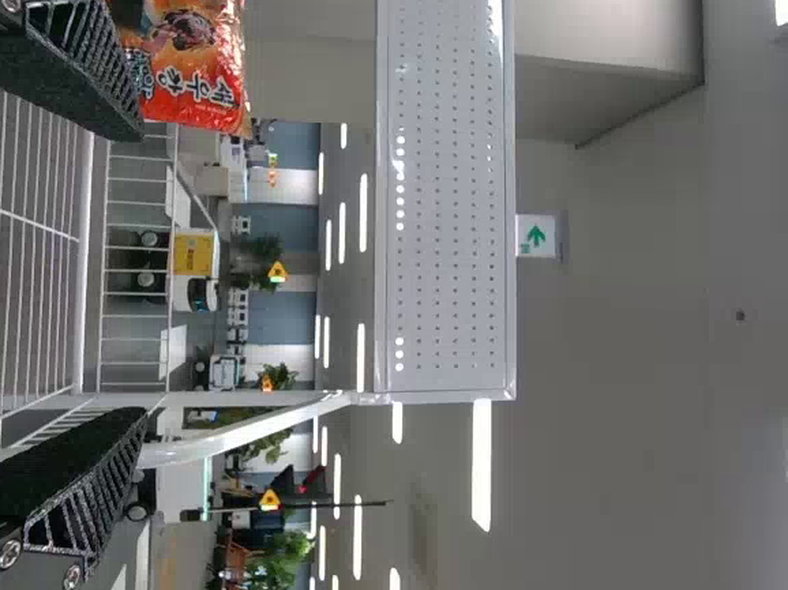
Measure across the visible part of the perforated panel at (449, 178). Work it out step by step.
Actual span ≈ 18.9 cm
Opposite edges: (376, 178), (514, 178)
Apparent span = 514 − 376 = 138 px
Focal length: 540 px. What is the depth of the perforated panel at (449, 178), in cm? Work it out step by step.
Depth = focal length × actual span ÷ apparent span = 540 × 18.9 ÷ 138 = 74.0 cm
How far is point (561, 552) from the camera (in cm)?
270.0
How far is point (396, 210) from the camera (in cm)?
68.3
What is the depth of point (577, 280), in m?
2.63
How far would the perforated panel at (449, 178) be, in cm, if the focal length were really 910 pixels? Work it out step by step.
Depth = focal length × actual span ÷ apparent span = 910 × 18.9 ÷ 138 = 124.6 cm
